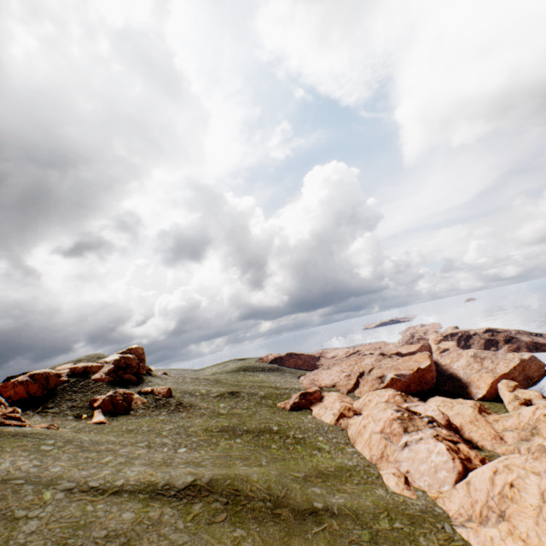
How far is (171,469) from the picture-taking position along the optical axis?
2448cm

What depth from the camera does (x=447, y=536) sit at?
21.1 m

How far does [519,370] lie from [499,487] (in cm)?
6398

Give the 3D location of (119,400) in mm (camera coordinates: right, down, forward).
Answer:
(-25365, 21126, 45219)

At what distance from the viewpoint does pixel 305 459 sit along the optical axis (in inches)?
1300

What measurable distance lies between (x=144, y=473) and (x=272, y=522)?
1109 cm

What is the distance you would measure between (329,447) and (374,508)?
14513mm

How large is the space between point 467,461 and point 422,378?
48023 mm

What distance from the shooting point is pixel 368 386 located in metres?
69.9

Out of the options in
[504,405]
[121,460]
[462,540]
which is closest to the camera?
[462,540]

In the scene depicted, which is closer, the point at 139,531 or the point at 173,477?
the point at 139,531

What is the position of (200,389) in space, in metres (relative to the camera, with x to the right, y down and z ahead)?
(-16.04, 25.91, 60.75)

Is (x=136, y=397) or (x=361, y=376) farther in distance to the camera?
(x=361, y=376)

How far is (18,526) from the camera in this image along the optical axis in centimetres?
1554

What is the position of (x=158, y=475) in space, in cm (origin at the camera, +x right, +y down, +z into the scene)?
(-952, 1680, 2264)

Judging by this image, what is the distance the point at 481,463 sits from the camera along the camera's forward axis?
29.3 metres

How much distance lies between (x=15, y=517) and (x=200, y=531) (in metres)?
10.9

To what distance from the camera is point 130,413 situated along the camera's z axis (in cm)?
4419

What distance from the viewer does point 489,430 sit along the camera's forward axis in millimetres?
43156

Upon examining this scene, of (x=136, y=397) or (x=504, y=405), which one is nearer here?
(x=136, y=397)

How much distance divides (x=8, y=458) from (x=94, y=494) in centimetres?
912

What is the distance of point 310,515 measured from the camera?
21.2 meters

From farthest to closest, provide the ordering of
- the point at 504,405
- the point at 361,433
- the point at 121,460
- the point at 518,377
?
the point at 518,377
the point at 504,405
the point at 361,433
the point at 121,460
